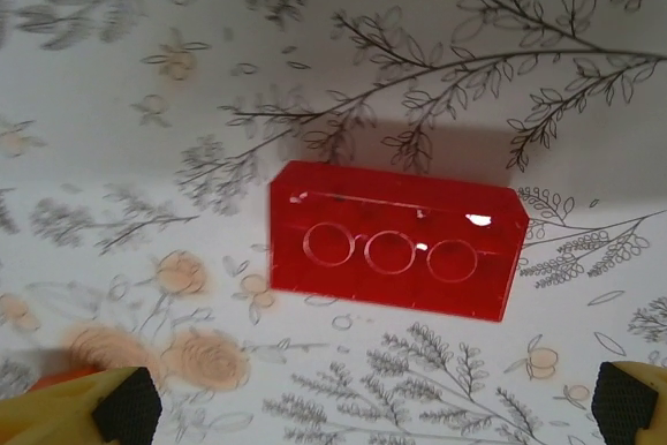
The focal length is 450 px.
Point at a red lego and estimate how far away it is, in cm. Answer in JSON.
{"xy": [387, 238], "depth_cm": 11.3}
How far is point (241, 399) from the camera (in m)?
0.174
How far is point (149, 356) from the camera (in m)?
0.171
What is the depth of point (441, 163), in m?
0.127
